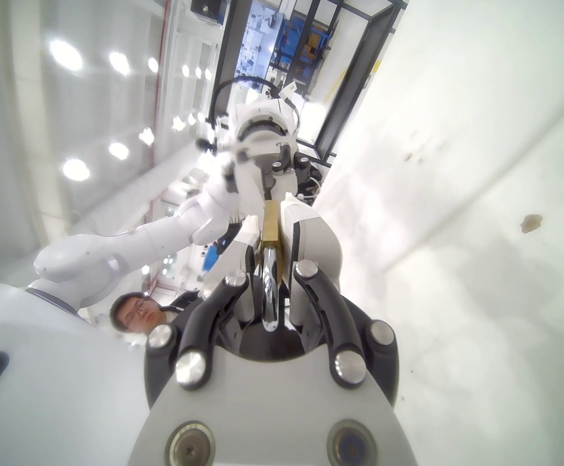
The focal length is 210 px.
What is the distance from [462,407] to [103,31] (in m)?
5.070

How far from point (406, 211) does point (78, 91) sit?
4.690 m

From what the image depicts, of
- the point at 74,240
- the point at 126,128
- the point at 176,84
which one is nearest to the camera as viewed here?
the point at 74,240

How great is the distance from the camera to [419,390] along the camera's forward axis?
0.569 ft

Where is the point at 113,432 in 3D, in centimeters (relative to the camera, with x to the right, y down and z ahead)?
(-18.5, 23.2, 21.3)

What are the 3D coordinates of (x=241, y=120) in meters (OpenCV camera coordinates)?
(-0.049, -0.137, 0.276)

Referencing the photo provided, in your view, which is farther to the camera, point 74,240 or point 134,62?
point 134,62

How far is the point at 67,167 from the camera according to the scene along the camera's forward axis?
3282 millimetres

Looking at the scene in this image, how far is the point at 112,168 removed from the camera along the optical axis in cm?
413.9

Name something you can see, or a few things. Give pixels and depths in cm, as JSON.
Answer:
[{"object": "brass lock", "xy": [270, 225], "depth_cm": 11.4}, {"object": "shackle", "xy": [269, 287], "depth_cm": 10.3}]

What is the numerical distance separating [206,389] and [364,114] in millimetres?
488

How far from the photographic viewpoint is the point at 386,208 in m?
0.282

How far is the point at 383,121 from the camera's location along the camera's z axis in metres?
0.344

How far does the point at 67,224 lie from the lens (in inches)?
141.19

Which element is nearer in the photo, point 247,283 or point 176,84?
point 247,283

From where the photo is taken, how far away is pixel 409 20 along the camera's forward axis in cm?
34.2

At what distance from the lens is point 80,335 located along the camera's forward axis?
0.885ft

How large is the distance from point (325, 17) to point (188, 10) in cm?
279.8
